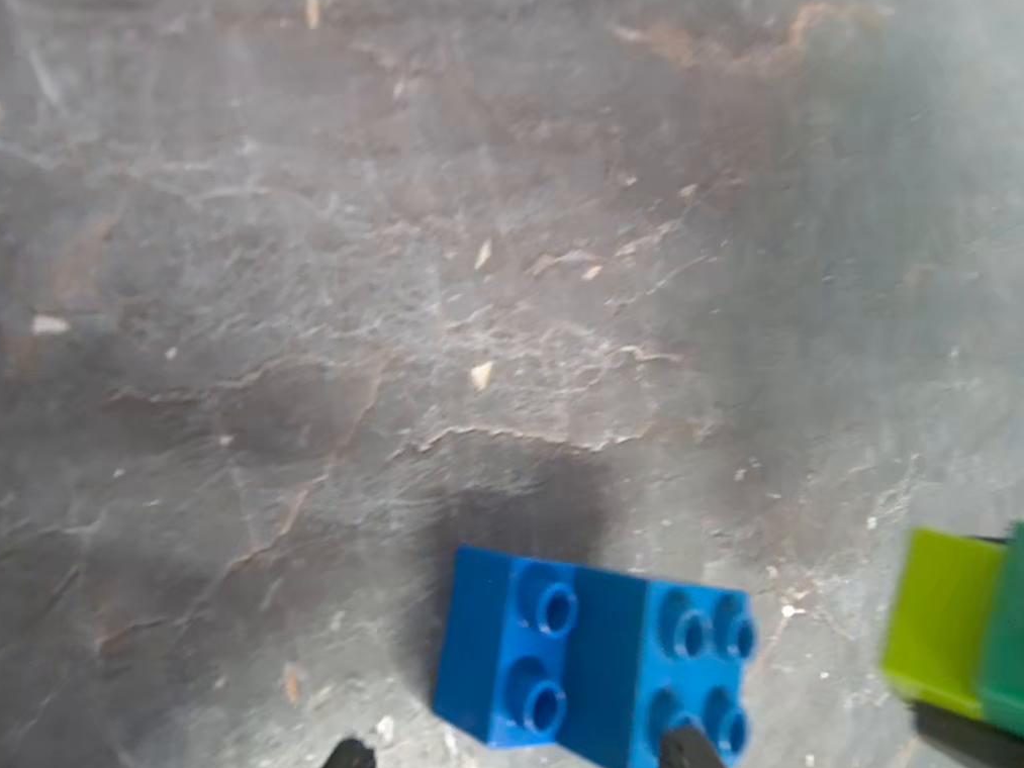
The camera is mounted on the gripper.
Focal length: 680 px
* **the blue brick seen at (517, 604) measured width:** 24 millimeters
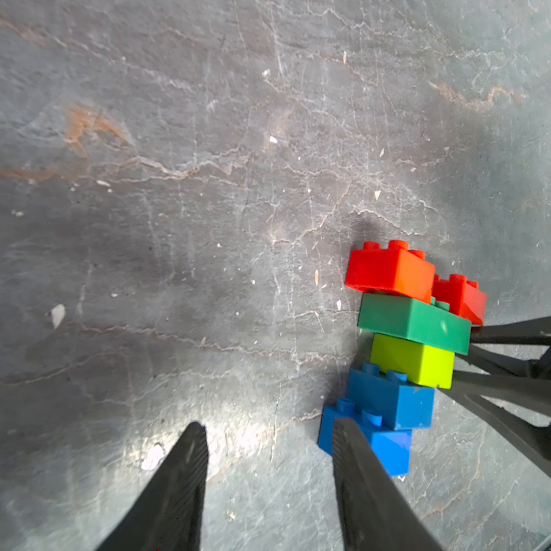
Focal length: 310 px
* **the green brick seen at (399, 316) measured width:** 19 millimeters
